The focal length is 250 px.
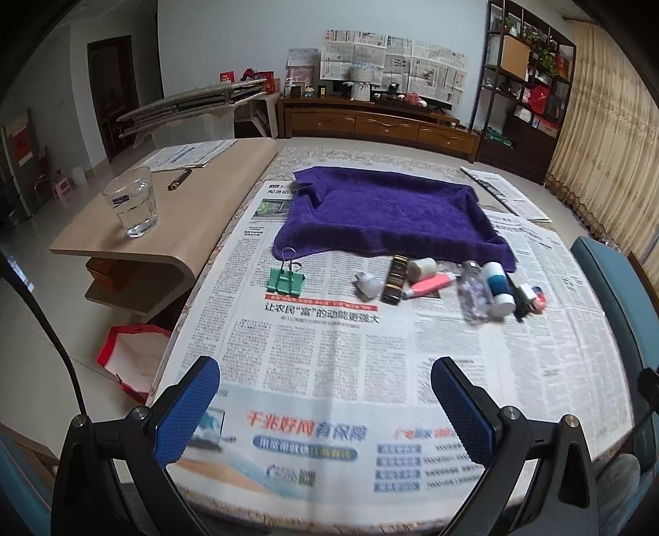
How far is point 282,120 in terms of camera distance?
183.2 cm

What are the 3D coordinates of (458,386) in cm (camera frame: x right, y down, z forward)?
(5.0, 3.8, 8.1)

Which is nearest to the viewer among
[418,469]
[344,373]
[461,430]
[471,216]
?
[461,430]

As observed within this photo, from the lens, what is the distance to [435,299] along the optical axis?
0.995 feet

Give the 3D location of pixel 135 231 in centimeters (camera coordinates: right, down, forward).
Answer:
(-28.7, -8.3, 29.6)

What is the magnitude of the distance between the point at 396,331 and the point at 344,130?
2.126m

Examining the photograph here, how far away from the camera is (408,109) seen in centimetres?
165.9

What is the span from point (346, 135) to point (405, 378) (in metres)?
2.205

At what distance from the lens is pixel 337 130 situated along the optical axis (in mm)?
1885

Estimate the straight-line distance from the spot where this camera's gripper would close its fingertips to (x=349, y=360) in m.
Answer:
0.128

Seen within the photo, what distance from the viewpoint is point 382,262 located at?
344 mm

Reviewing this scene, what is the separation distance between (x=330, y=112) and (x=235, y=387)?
219.8 cm

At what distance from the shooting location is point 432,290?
1.008 ft

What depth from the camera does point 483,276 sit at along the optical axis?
0.302 metres

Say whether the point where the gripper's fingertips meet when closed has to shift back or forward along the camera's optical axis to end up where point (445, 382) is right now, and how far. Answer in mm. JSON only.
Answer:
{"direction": "back", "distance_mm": 39}

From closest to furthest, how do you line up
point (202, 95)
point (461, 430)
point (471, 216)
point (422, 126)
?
point (461, 430), point (471, 216), point (202, 95), point (422, 126)

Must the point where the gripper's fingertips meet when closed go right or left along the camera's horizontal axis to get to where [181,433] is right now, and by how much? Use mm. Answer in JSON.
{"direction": "left", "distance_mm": 50}

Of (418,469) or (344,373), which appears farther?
(344,373)

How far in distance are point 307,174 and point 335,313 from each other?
295mm

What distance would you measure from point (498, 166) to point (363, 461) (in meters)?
2.811

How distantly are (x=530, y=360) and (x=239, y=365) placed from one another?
357 millimetres

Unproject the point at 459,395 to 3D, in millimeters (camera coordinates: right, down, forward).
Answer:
(50, 40, 79)

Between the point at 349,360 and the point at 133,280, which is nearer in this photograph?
the point at 349,360

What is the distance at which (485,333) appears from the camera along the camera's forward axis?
10.65 inches

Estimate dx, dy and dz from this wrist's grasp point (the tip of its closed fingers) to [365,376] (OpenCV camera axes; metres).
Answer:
(0.040, 0.054, 0.108)

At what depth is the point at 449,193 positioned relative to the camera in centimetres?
46.5

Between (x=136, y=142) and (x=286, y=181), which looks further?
(x=136, y=142)
